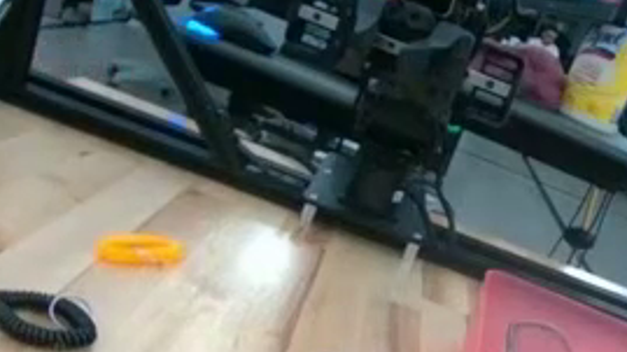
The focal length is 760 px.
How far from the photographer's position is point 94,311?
475 millimetres

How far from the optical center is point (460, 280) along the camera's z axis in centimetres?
72.8

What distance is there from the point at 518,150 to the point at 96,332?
75.0 cm

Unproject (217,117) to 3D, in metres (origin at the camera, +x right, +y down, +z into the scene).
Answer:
(-0.087, -0.053, 0.761)

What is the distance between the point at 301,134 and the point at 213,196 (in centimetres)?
41.6

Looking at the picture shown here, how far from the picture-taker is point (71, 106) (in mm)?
778

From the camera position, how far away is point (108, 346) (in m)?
0.44

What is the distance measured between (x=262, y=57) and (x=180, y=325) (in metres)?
0.69

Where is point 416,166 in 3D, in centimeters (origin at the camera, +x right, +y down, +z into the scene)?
(10.3, -0.9, 75.3)

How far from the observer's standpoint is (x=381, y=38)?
58.3 cm

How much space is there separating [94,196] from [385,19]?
10.41 inches

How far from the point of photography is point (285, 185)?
76.7 centimetres

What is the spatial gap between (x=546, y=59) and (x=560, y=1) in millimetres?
135

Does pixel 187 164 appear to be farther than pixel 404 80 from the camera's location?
Yes

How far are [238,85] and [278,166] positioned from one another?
34.3 cm

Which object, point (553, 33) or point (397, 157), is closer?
point (397, 157)

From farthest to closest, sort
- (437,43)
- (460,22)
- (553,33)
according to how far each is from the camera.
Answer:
1. (553,33)
2. (460,22)
3. (437,43)

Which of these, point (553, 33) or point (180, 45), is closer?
point (180, 45)

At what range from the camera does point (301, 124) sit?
1.13m

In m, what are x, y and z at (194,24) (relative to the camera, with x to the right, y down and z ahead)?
(-0.159, -0.208, 1.139)

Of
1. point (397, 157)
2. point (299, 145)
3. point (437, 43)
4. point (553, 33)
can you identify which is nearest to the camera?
point (437, 43)

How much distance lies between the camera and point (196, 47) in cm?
112.4

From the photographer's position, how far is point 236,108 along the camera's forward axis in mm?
1156
